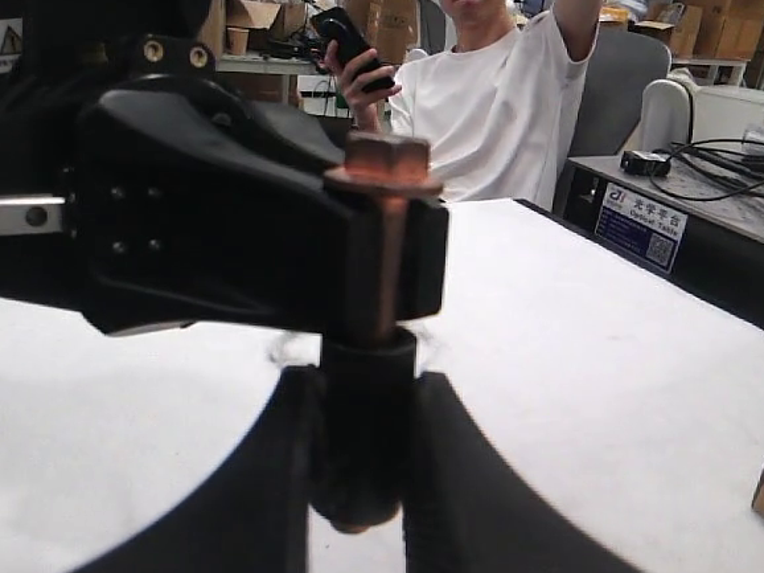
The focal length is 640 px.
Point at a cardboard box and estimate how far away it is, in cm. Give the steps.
Location: (676, 23)
Edges: (642, 22), (698, 33)
Size in the image = sqrt((698 - 642)^2 + (33 - 22)^2) = 57 px
True size ≈ 21.6 cm
Distance from the camera = focal length * true size / size in the image = 640 * 21.6 / 57 = 242.5 cm
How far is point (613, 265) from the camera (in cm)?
64.5
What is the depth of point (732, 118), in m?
2.49
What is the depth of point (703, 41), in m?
2.54
